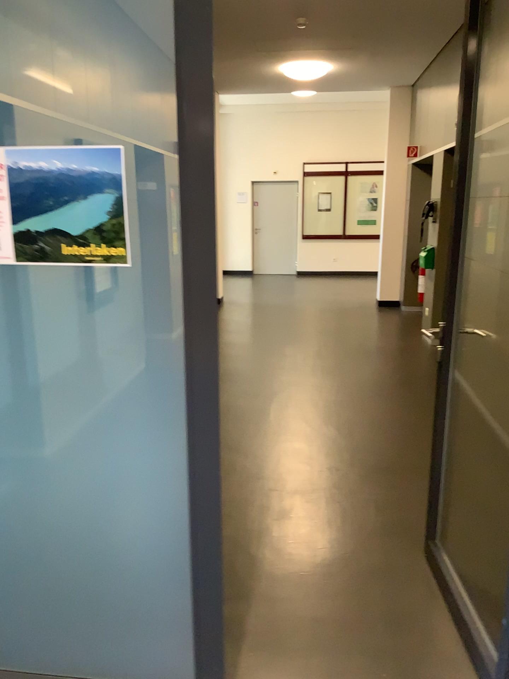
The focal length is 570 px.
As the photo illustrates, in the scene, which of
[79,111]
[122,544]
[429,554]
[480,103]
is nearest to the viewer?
[79,111]

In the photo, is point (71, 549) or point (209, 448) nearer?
point (209, 448)

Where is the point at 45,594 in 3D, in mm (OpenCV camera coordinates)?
(-644, 809, 1747)

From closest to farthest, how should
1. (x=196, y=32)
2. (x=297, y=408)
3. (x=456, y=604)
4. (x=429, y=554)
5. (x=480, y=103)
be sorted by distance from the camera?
(x=196, y=32) → (x=480, y=103) → (x=456, y=604) → (x=429, y=554) → (x=297, y=408)

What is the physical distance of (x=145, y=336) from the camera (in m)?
1.51

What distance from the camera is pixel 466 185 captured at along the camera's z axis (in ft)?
7.00

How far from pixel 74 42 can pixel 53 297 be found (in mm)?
630

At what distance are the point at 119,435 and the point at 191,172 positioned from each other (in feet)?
2.45

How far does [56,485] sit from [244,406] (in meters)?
2.78

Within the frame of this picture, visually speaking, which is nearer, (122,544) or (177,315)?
(177,315)

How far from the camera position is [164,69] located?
1.34 meters

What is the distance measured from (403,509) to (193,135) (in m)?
2.32

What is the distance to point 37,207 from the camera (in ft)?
4.77

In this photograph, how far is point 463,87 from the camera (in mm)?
2133

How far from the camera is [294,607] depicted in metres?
2.22

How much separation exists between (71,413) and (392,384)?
147 inches

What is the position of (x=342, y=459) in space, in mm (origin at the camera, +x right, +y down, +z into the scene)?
(552, 789, 3521)

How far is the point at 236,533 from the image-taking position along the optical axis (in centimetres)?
275

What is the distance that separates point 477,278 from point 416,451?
1697 mm

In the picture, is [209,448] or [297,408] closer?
[209,448]

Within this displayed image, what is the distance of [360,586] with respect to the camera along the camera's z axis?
2350 millimetres

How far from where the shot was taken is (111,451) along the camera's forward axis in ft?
5.25

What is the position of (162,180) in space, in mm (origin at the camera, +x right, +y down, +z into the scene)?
(-227, -375, 1398)
